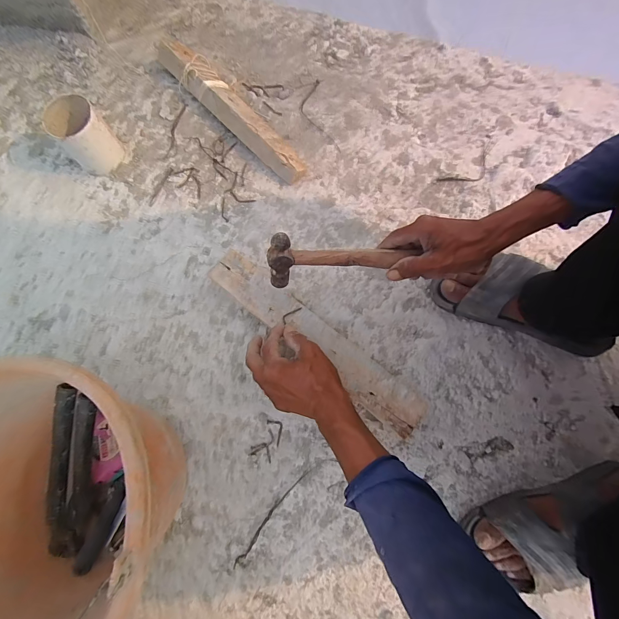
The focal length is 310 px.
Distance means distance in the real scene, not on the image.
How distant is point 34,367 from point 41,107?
1.887ft

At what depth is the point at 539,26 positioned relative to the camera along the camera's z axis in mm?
1021

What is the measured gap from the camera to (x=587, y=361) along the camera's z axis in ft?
1.580

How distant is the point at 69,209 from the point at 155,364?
0.305 metres

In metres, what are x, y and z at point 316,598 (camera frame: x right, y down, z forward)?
(0.009, 0.372, 0.405)

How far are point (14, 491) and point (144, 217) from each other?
0.416 meters

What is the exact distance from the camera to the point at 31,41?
1.962 ft

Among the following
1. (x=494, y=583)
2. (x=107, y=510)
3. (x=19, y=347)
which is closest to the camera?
(x=494, y=583)

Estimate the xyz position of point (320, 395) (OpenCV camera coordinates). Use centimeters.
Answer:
(1.2, 9.6, 35.1)

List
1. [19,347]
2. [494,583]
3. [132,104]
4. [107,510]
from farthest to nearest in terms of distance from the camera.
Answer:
[132,104] > [19,347] > [107,510] > [494,583]

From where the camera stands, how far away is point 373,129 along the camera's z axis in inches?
22.29

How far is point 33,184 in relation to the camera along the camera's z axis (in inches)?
20.84

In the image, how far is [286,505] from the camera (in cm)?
42.4

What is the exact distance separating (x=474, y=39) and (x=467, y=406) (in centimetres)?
123.8

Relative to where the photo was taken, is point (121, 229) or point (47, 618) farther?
point (121, 229)

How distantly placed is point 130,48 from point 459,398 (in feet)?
2.859

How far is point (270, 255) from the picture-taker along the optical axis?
1.184 feet

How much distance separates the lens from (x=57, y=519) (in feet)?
1.193

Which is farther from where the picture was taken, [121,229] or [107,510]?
[121,229]

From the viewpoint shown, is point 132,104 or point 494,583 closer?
point 494,583

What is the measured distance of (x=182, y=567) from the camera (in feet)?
1.336

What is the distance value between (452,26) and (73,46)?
1.069 meters

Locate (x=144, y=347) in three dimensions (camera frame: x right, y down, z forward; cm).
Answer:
(-25.0, 5.7, 47.4)
